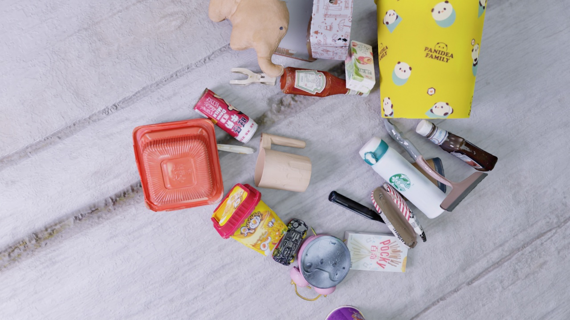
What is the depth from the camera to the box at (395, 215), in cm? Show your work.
Edges: (376, 187), (415, 245)
Real size parallel to the image plane ~ 16.2 cm
Size in the image = sqrt((415 - 376)**2 + (245 - 187)**2) = 70 px
Focal length ~ 410 px
Depth = focal length * real size / size in the image = 410 * 16.2 / 70 = 94.9 cm
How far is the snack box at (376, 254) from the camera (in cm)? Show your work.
Edges: (346, 245), (408, 249)
Real size parallel to the image plane ~ 14.4 cm
Size in the image = sqrt((408 - 346)**2 + (249 - 245)**2) = 62 px
Depth = focal length * real size / size in the image = 410 * 14.4 / 62 = 95.2 cm
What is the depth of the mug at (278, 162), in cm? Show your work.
Edges: (282, 136), (282, 190)
Real size parallel to the image plane ~ 11.5 cm
Size in the image = 190 - 136 = 54 px
Depth = focal length * real size / size in the image = 410 * 11.5 / 54 = 87.3 cm
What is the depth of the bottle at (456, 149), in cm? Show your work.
Edges: (417, 124), (494, 167)
Real size parallel to the image plane ~ 20.8 cm
Size in the image = sqrt((494 - 417)**2 + (167 - 124)**2) = 88 px
Depth = focal length * real size / size in the image = 410 * 20.8 / 88 = 96.9 cm
